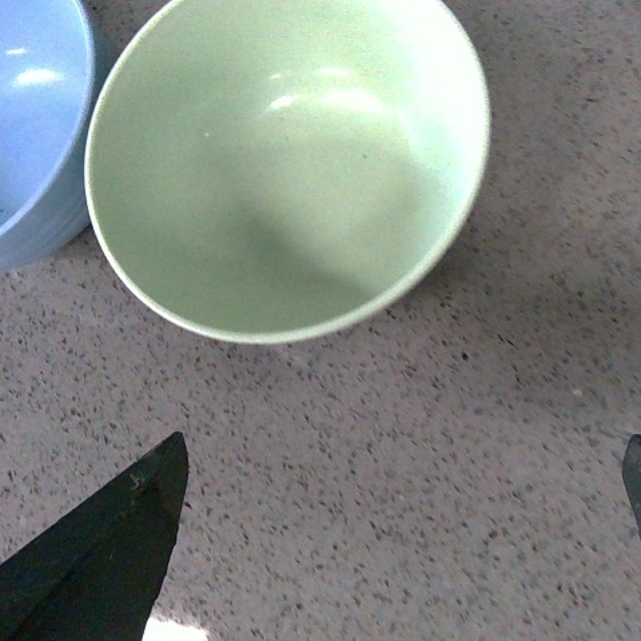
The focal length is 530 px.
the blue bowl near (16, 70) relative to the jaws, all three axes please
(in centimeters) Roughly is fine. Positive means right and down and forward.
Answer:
[-17, -5, +21]
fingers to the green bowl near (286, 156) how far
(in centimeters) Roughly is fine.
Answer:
16
